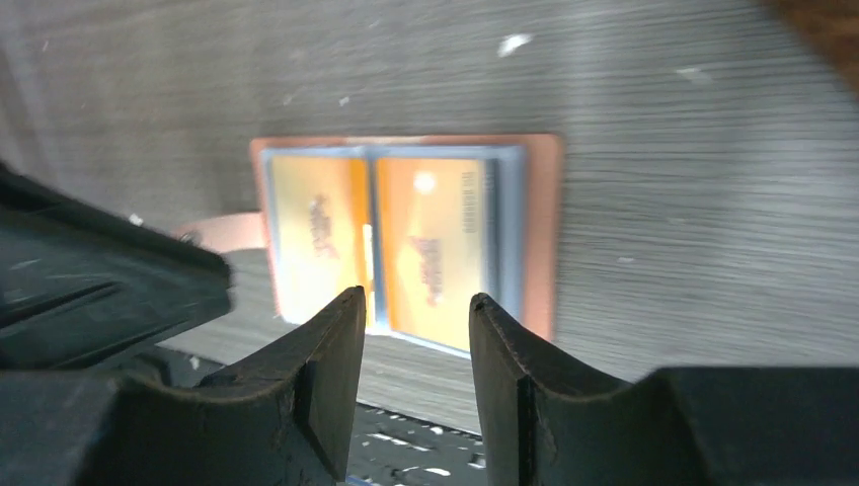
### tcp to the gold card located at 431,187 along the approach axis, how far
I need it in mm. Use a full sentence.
Only counting the approach direction, the gold card located at 431,187 is forward of the fingertip plane by 56 millimetres.

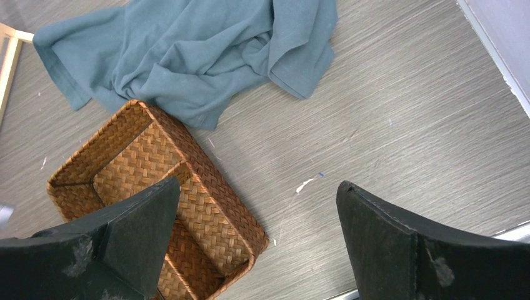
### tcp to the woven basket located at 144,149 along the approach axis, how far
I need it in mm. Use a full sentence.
Only counting the approach direction, the woven basket is forward of the fingertip plane by 196 millimetres.

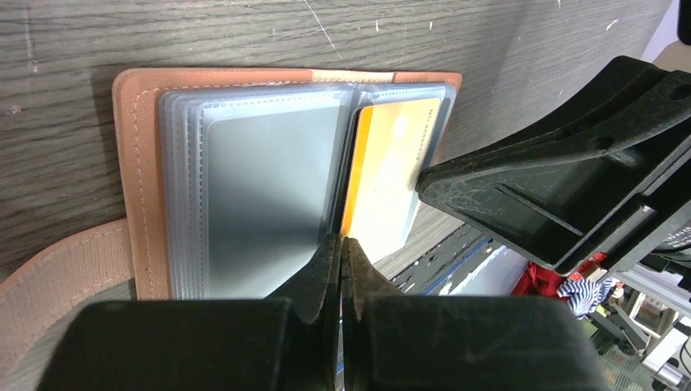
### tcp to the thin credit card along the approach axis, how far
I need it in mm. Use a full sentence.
Only counting the approach direction, the thin credit card is forward of the fingertip plane by 38 millimetres.

